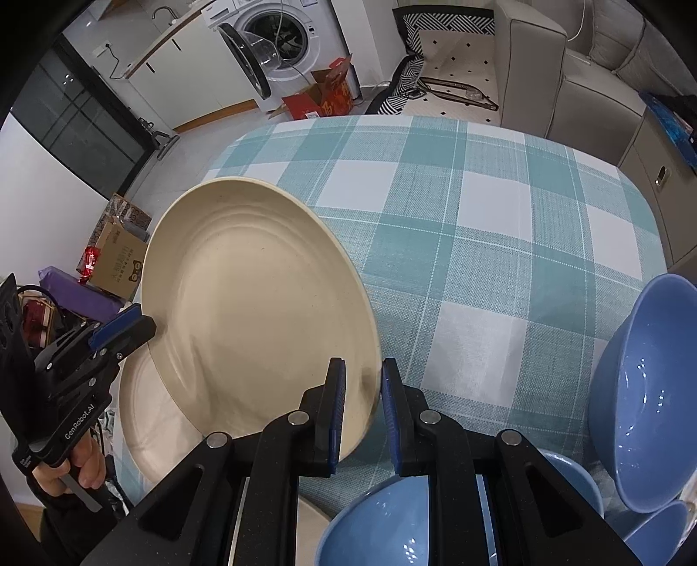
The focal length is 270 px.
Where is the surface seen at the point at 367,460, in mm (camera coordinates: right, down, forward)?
(5, 122, 181)

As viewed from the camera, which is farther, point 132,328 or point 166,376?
point 166,376

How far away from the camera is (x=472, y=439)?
71mm

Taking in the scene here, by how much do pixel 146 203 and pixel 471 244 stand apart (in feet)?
6.57

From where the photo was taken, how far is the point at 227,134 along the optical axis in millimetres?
1239

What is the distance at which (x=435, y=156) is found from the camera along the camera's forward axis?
0.25 m

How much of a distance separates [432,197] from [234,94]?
170.8 cm

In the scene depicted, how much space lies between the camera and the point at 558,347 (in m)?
0.17

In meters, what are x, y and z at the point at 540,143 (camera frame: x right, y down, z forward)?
(0.220, -0.195, 0.229)

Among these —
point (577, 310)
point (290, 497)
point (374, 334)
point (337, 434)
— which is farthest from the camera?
point (577, 310)

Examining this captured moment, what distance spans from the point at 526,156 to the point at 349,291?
271 mm

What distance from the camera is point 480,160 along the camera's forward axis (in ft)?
0.79

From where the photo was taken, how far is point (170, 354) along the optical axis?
177 millimetres

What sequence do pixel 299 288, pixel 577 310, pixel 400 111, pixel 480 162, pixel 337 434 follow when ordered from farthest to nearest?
pixel 400 111 → pixel 480 162 → pixel 577 310 → pixel 299 288 → pixel 337 434

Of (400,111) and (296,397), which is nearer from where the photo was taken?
(296,397)

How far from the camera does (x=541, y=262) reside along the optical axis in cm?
19.3

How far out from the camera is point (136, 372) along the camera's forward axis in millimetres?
263

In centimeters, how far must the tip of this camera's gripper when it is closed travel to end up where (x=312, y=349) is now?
4.0

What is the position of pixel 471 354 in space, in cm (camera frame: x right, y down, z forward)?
(8.3, 4.0, 18.8)

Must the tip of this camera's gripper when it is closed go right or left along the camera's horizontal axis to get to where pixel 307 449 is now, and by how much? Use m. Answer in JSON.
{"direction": "left", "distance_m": 0.017}

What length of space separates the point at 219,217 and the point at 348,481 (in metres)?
0.21

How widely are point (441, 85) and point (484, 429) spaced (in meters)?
1.40

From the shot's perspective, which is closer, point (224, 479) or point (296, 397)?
point (224, 479)

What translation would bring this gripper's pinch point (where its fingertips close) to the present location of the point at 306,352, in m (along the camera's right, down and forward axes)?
(-0.033, -0.006, 0.027)

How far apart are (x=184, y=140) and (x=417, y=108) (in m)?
1.78

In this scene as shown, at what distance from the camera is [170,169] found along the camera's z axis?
4.421 ft

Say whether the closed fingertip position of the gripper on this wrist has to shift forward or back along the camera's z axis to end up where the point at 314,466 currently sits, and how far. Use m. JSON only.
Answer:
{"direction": "back", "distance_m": 0.065}
